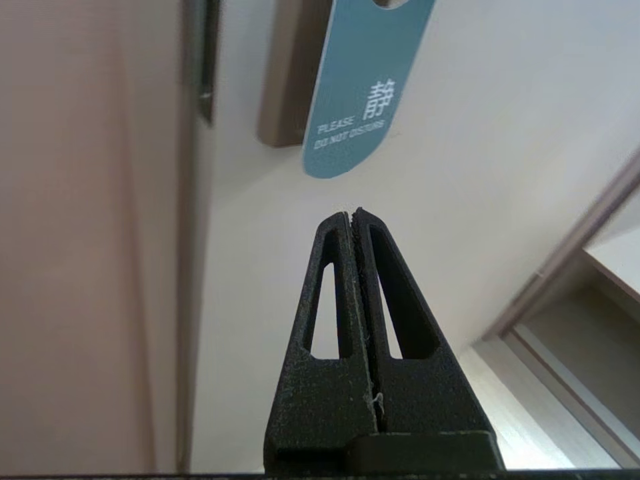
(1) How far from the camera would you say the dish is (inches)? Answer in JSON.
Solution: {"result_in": null}
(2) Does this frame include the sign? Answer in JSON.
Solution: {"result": true}
